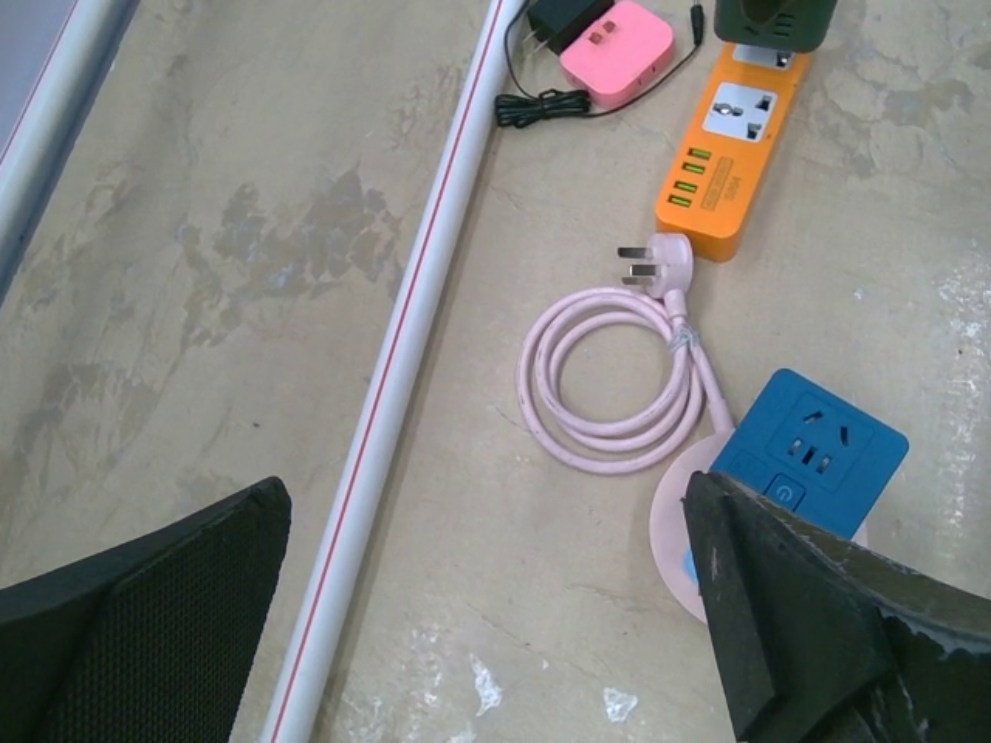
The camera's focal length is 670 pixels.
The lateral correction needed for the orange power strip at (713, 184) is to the right.
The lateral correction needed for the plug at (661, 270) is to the right.
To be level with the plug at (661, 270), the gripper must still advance 20.5 cm.
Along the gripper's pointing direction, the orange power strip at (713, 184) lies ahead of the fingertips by 24.5 cm.
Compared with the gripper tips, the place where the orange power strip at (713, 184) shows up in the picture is higher.
